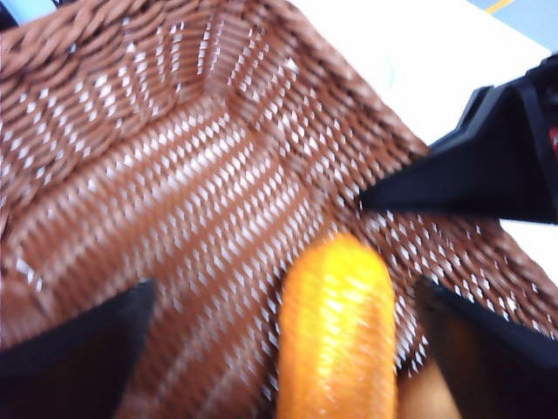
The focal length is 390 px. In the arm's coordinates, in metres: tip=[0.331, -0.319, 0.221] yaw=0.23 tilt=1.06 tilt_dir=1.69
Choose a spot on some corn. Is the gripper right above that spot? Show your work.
Corn: at (336, 316)
Going straight down, the gripper lands at: (251, 376)
Gap right in the picture ≈ 0.032 m
Gap up in the picture ≈ 0.013 m
Picture right, in the arm's axes = (cos(yaw), sin(yaw)) = (cos(0.23), sin(0.23)) = (0.974, 0.228)
Picture up, in the arm's axes = (-sin(yaw), cos(yaw)) = (-0.228, 0.974)
Move = gap right × picture right + gap up × picture up = 0.032 × (0.974, 0.228) + 0.013 × (-0.228, 0.974) = (0.028, 0.020) m
New position = tip + move = (0.331, -0.319) + (0.028, 0.020) = (0.359, -0.299) m
Length of the move = √(0.028² + 0.020²) = 0.034 m
Lined up (within 0.02 m)? 0.034 ≥ 0.02, so no
